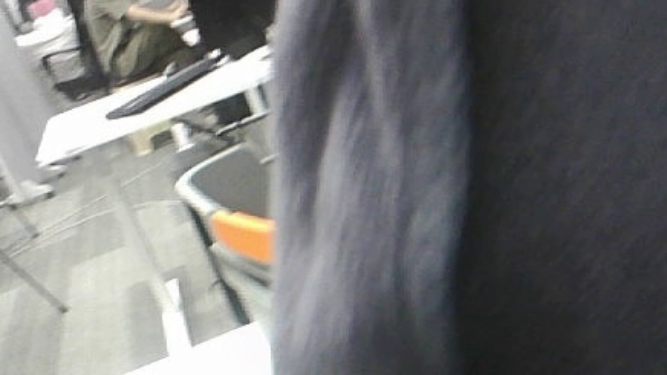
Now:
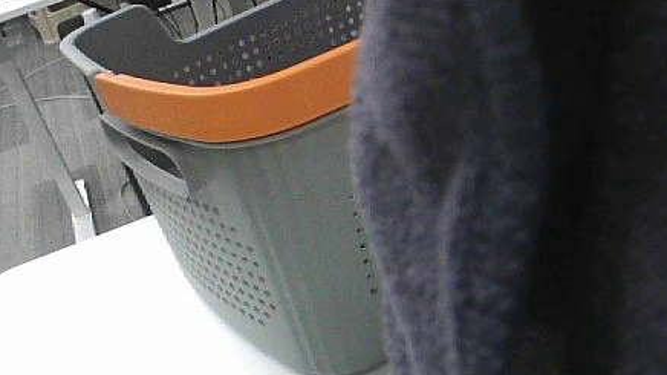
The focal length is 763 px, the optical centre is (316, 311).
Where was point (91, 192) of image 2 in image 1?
[182, 291]
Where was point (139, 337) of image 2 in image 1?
out of view
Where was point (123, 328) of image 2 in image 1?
out of view
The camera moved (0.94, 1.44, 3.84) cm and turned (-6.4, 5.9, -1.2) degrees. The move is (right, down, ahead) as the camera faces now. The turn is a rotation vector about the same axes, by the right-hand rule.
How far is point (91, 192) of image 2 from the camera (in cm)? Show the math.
In image 1: (182, 291)
Lens distortion: small
With the camera's turn undone = (182, 291) rotated by (6.4, -5.9, 1.2) degrees = (99, 200)
Parallax in x = 99 - 91 = 8 px, too small to triangulate
Depth by eye ≈ 292.3 cm
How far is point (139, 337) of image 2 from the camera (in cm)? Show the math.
In image 1: out of view, so can't triangulate
Depth by eye ≈ 58.7 cm
